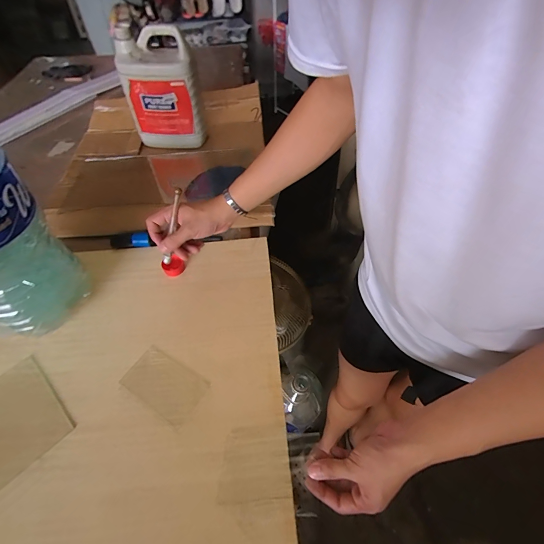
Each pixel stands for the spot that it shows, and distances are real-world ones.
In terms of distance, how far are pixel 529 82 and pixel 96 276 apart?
2.098 ft

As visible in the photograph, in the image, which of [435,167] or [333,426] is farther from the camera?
[333,426]

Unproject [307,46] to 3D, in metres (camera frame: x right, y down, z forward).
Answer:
(0.035, -0.223, 0.319)

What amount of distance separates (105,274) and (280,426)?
0.420 metres

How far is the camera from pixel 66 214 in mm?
680

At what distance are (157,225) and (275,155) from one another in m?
0.212

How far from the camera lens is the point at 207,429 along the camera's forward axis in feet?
1.440

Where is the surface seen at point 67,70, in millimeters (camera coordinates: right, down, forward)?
(-818, -804, 1290)

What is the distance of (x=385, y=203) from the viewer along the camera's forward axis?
299 mm

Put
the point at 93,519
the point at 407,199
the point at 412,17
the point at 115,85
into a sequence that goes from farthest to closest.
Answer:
the point at 115,85 > the point at 93,519 > the point at 407,199 > the point at 412,17

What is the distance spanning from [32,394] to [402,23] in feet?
2.015

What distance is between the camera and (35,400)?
473mm

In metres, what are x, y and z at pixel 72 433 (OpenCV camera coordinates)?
(-0.273, 0.221, 0.441)

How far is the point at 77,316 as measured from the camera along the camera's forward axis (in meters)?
0.545

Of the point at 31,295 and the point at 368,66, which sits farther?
the point at 31,295

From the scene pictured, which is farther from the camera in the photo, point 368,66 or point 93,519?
point 93,519

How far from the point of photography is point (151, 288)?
1.937 feet

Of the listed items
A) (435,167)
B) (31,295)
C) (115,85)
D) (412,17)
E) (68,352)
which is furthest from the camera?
(115,85)

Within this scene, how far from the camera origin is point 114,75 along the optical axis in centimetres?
118.5

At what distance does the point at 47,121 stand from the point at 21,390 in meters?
0.923

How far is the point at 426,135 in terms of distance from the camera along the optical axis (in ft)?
0.723

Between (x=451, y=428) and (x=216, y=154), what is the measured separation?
30.47 inches

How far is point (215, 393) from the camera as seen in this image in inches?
18.45
